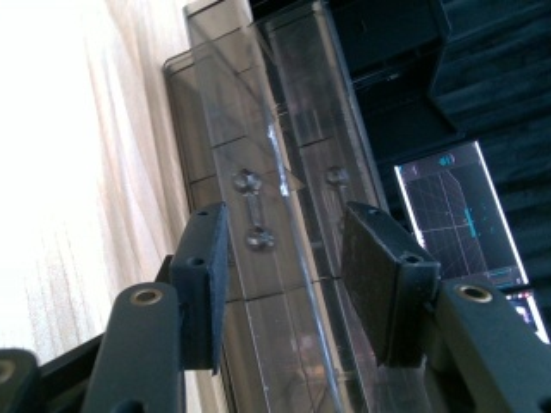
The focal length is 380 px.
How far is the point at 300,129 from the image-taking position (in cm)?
20.3

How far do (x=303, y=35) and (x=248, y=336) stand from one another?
6.50 inches

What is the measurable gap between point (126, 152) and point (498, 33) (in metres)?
2.09

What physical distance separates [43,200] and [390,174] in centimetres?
161.7

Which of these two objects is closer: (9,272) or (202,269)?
(202,269)

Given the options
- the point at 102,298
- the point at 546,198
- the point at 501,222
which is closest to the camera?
the point at 102,298

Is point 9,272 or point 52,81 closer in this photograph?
point 9,272

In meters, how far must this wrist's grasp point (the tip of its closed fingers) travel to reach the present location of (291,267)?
0.08

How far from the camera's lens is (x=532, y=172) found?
67.27 inches

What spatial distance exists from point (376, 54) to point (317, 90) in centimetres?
139.0

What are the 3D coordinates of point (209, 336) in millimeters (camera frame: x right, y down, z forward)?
(-13, 26, 74)

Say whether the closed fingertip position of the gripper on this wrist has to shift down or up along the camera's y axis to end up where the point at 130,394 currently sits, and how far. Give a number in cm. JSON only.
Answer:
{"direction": "down", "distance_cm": 1.7}

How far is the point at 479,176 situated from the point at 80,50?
164.8 centimetres

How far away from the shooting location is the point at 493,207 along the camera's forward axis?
4.997 feet

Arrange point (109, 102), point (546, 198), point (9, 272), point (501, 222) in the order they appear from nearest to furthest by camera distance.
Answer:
point (9, 272)
point (109, 102)
point (501, 222)
point (546, 198)

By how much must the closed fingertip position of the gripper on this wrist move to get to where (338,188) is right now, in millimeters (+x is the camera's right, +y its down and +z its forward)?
(29, -16, 79)

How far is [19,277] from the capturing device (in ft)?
0.35

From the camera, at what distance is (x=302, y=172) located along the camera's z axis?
0.655ft

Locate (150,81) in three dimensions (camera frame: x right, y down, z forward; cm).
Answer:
(-7.3, -7.3, 21.4)

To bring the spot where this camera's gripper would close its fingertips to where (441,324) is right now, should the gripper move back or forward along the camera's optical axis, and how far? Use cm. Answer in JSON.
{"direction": "back", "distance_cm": 4.4}

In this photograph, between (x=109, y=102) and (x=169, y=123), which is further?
(x=169, y=123)

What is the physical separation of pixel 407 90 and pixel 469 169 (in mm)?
526

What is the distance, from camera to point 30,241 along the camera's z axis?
0.11 m

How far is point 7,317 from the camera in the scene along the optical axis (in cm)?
10.0

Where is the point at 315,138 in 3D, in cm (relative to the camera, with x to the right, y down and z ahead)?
(2.1, -3.6, 19.9)

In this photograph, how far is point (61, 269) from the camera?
4.76 inches

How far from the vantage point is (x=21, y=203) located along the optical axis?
11.3 cm
